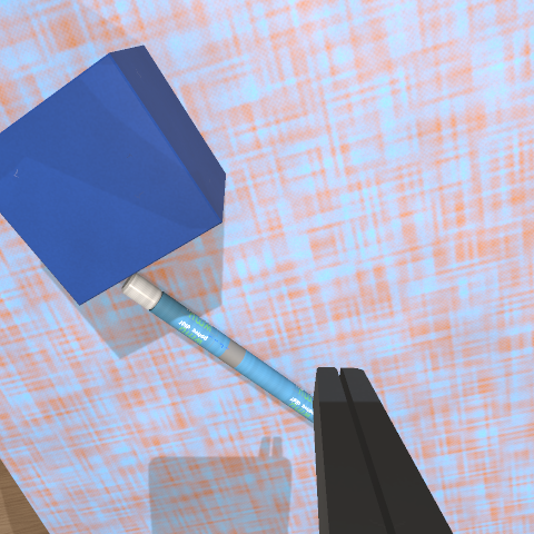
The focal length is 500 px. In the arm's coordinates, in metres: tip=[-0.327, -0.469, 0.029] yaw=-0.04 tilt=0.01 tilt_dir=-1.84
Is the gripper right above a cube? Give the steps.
Cube: at (104, 175)
Going straight down, the gripper lands at: (288, 210)
Gap right in the picture ≈ -0.056 m
Gap up in the picture ≈ 0.027 m
Picture right, in the arm's axes = (cos(yaw), sin(yaw)) = (cos(-0.04), sin(-0.04)) = (0.999, -0.040)
Picture up, in the arm's axes = (-sin(yaw), cos(yaw)) = (0.040, 0.999)
Move = gap right × picture right + gap up × picture up = -0.056 × (0.999, -0.040) + 0.027 × (0.040, 0.999) = (-0.055, 0.029) m
Target = tip + move = (-0.327, -0.469) + (-0.055, 0.029) = (-0.382, -0.440) m
Distance to move = √((-0.055)² + 0.029²) = 0.062 m
Lined up (within 0.02 m)? 0.062 ≥ 0.02, so no
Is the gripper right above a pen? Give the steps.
Pen: at (218, 344)
Going straight down, the gripper lands at: (288, 210)
Gap right in the picture ≈ -0.026 m
Gap up in the picture ≈ -0.056 m
Picture right, in the arm's axes = (cos(yaw), sin(yaw)) = (cos(-0.04), sin(-0.04)) = (0.999, -0.040)
Picture up, in the arm's axes = (-sin(yaw), cos(yaw)) = (0.040, 0.999)
Move = gap right × picture right + gap up × picture up = -0.026 × (0.999, -0.040) + (-0.056) × (0.040, 0.999) = (-0.028, -0.055) m
Target = tip + move = (-0.327, -0.469) + (-0.028, -0.055) = (-0.355, -0.524) m
Distance to move = √((-0.028)² + (-0.055)²) = 0.062 m
Lined up (within 0.02 m)? 0.062 ≥ 0.02, so no
